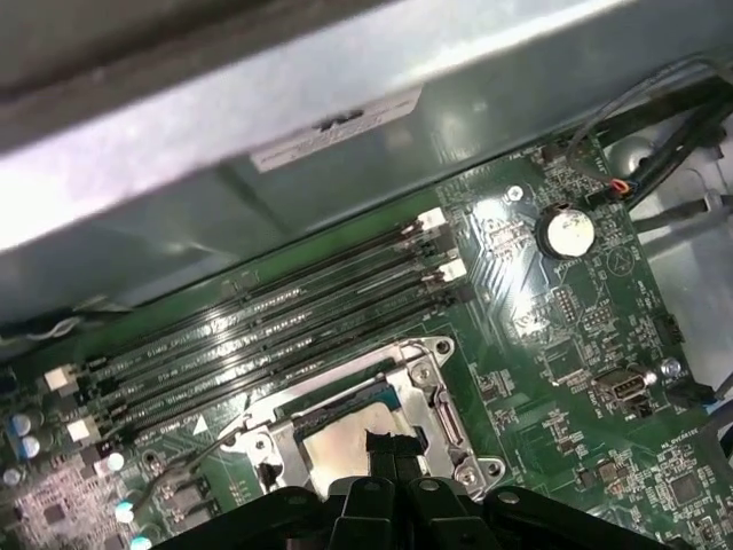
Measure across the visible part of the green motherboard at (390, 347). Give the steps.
Real size ≈ 26.7 cm
Endpoints: (42, 349), (682, 346)
Size in the image = √((682 − 42)² + (349 − 346)²) = 640 px
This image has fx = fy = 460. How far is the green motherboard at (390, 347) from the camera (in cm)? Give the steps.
Depth = focal length × real size ÷ size in the image = 460 × 26.7 ÷ 640 = 19.2 cm
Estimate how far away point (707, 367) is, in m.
0.21
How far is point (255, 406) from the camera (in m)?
0.18
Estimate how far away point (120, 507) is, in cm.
17.3
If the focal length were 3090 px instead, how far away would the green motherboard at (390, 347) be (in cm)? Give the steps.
Depth = focal length × real size ÷ size in the image = 3090 × 26.7 ÷ 640 = 128.9 cm
